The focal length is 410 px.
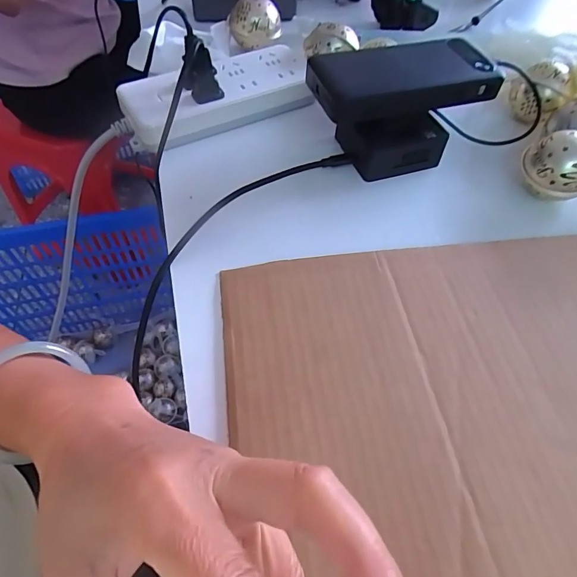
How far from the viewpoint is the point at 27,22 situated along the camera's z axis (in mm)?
683

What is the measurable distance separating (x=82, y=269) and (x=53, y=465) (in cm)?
84.6

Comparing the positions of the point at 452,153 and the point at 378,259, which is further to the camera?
the point at 452,153

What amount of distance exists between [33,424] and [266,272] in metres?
0.163

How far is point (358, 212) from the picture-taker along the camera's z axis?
37.1cm

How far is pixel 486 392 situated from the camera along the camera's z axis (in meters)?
0.243

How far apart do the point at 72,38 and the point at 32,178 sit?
72.9 centimetres

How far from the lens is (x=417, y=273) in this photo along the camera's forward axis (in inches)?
11.46

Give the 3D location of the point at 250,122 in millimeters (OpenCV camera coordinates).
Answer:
(-36, -160, 398)

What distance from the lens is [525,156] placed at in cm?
34.7

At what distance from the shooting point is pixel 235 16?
442 millimetres

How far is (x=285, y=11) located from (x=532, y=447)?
0.548m

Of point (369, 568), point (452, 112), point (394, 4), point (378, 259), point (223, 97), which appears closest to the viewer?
point (369, 568)

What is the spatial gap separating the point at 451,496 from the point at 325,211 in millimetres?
240

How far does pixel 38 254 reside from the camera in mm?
822

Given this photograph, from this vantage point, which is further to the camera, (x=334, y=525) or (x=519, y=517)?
(x=519, y=517)

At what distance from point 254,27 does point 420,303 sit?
354 millimetres

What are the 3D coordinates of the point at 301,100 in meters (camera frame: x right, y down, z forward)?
(0.013, -0.188, 0.412)

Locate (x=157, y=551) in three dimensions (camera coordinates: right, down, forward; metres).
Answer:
(-0.039, 0.078, 0.123)

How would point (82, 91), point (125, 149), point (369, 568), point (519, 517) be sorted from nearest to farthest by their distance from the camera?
point (369, 568)
point (519, 517)
point (82, 91)
point (125, 149)

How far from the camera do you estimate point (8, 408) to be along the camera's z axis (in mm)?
200

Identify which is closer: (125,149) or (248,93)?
(248,93)

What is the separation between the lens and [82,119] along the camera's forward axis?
886 mm
